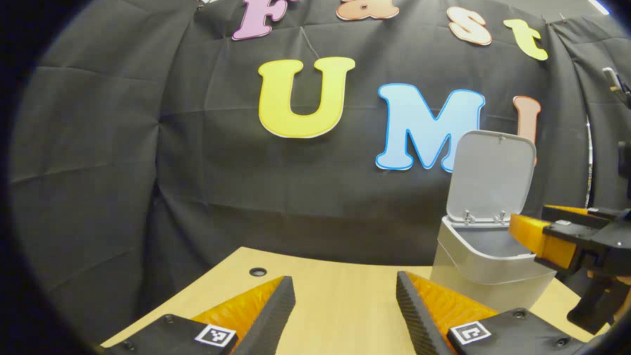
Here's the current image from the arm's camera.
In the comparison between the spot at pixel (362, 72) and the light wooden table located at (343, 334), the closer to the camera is the light wooden table located at (343, 334).
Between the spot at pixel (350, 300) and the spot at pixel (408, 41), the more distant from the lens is the spot at pixel (408, 41).
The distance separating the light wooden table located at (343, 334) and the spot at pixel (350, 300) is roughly 147 mm.
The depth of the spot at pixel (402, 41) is 635 mm.
